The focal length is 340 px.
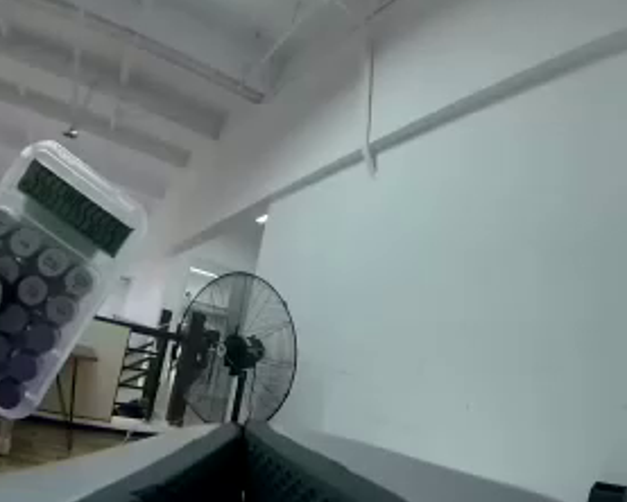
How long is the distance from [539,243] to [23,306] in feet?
4.237

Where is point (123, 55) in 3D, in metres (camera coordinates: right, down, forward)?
(-1.929, -2.110, 2.935)

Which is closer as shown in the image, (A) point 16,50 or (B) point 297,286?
(B) point 297,286

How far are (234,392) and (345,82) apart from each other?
2045 millimetres

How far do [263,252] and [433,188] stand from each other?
1389mm

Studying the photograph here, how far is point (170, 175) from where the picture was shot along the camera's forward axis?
193.11 inches

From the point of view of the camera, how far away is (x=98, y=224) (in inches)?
7.14

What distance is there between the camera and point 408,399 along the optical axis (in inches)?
49.34

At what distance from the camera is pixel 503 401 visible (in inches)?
39.13

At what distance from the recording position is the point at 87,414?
2562 millimetres

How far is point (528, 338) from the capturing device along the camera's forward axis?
1006mm

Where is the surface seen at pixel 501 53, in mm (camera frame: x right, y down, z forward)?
(814, -809, 1276)

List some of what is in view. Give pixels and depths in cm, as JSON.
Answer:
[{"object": "calculator", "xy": [30, 277], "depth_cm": 15.4}]

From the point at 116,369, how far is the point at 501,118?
3.394 meters

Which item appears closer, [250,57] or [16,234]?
[16,234]

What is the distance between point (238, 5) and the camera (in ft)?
7.884

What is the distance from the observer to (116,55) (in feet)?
9.674
